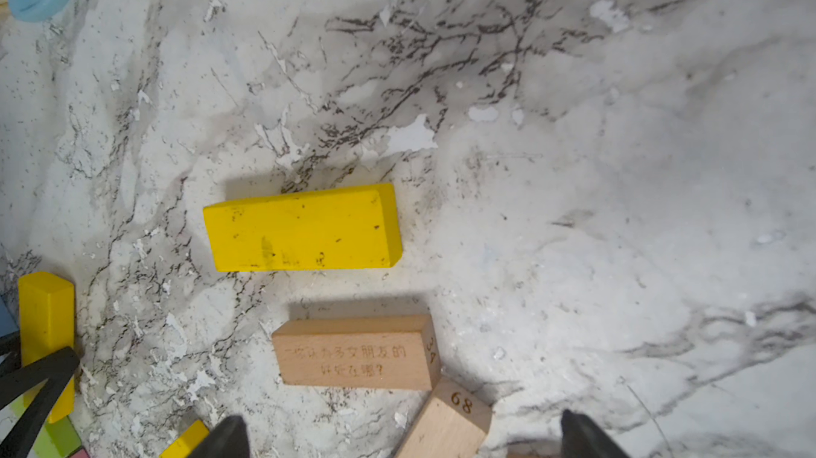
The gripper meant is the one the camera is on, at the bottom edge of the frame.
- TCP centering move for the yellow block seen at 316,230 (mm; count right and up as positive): [-33, 7]
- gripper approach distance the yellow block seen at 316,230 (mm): 83
